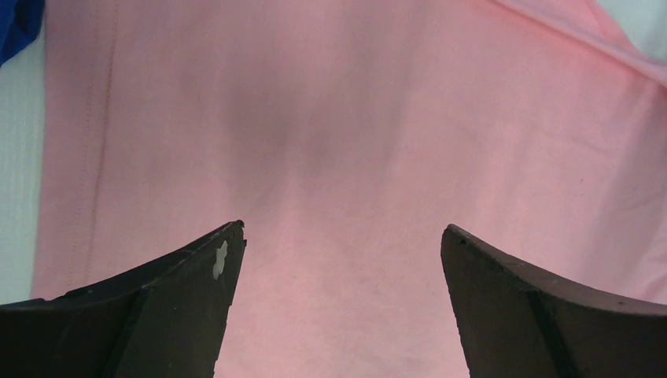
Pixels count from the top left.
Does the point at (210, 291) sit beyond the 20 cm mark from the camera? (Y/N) N
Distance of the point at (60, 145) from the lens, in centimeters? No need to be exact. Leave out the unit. 15
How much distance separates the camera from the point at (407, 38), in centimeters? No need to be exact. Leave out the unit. 20
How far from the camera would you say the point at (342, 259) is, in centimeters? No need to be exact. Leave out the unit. 23
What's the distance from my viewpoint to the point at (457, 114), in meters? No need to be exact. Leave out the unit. 0.22
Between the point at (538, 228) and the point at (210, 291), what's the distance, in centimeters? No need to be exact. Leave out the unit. 28
